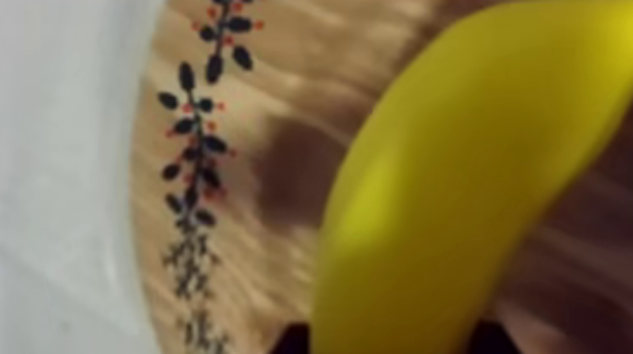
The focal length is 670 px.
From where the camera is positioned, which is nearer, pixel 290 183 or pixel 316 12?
pixel 316 12

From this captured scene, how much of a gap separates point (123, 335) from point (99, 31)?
0.12 m

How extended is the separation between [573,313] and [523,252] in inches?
0.89

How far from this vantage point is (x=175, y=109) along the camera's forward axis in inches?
7.88

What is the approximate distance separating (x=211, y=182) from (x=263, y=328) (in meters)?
0.05

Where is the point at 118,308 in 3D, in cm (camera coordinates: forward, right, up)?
(25.2, -7.9, -5.0)

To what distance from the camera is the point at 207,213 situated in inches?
8.18

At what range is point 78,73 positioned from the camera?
22.8 centimetres

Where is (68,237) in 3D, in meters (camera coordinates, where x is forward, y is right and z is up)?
(0.254, -0.100, -0.023)

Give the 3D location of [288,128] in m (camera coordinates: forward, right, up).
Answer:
(0.189, -0.008, 0.014)

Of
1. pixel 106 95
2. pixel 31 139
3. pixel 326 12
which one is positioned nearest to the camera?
pixel 326 12

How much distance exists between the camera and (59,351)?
0.28m

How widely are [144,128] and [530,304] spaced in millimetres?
128

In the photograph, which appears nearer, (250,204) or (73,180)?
(250,204)

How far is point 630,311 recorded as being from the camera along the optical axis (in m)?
0.16

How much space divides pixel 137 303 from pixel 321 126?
0.366 ft

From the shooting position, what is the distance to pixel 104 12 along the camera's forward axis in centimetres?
21.5

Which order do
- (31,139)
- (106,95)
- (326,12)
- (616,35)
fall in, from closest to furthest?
(616,35)
(326,12)
(106,95)
(31,139)

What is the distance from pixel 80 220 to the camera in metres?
0.25

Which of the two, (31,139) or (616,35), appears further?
(31,139)

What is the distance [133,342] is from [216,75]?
4.78 inches

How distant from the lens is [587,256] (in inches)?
6.53

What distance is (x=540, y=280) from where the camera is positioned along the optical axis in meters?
0.17
